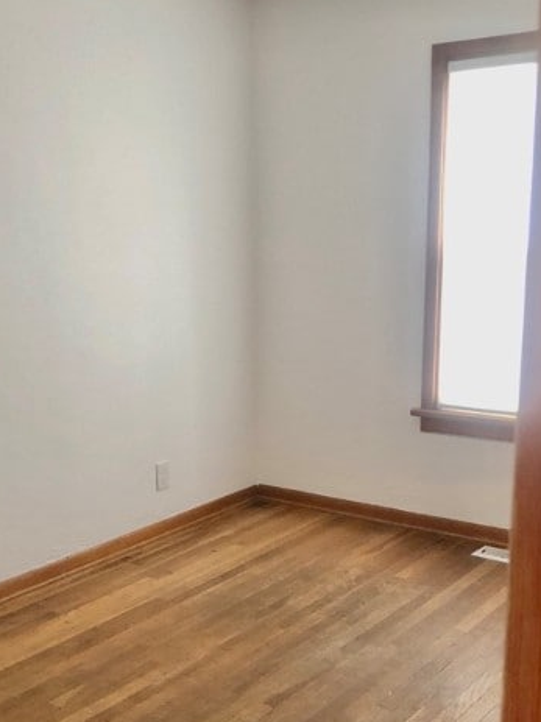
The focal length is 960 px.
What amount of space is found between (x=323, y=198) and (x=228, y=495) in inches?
58.2

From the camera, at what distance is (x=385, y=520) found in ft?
14.7

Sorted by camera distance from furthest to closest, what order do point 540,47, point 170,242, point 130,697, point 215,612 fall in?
1. point 170,242
2. point 215,612
3. point 130,697
4. point 540,47

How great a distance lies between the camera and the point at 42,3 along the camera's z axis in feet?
11.4

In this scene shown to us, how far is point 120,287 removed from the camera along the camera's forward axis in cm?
393

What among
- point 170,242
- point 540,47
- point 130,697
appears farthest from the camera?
point 170,242

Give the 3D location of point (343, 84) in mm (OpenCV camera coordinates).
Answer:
(316, -1204, 4339)

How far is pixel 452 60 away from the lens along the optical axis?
4.04 metres

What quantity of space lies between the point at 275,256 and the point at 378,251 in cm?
55

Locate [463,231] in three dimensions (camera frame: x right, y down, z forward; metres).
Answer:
(0.81, -0.54, 4.15)

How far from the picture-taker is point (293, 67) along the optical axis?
4.47 metres

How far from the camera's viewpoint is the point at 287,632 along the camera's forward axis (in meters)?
3.26

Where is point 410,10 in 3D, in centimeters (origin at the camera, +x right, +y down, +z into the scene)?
(57, -144, 412)

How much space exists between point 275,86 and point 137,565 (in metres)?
2.27

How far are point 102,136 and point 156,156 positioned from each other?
1.08 ft

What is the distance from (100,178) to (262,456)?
1.71 m

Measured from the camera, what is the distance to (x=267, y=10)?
177 inches

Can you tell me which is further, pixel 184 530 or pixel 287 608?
pixel 184 530

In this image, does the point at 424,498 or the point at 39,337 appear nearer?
the point at 39,337

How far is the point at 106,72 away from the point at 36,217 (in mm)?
677

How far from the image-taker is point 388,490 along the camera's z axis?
4.46 m

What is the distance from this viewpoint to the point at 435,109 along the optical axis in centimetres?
411

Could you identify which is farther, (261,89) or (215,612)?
(261,89)
